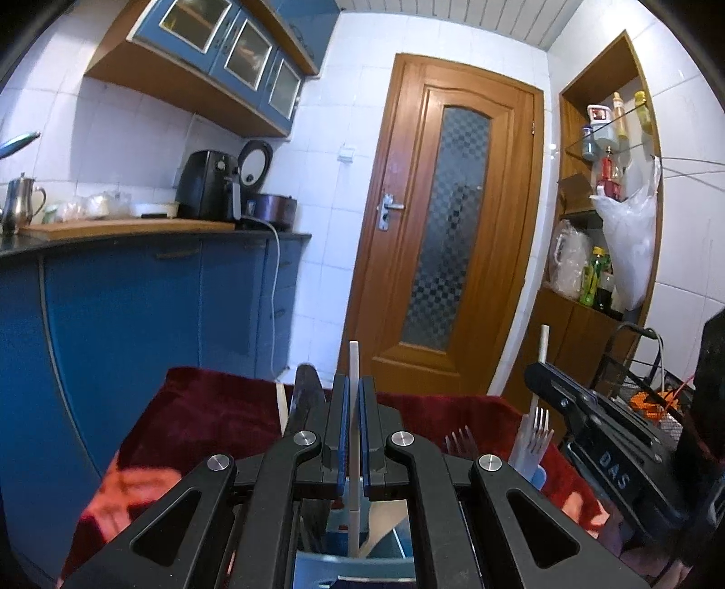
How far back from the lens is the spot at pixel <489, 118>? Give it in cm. Its depth is about 107.0 cm.
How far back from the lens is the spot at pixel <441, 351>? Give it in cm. Its depth is about 140.9 cm.
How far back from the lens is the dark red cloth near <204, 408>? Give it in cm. Its depth is about 30.1 cm.
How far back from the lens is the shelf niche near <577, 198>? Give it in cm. Its depth is about 83.9 cm.
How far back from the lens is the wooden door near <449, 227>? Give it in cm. Its depth is about 125.6 cm.
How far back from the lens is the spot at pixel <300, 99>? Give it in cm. Its depth is about 121.6 cm.
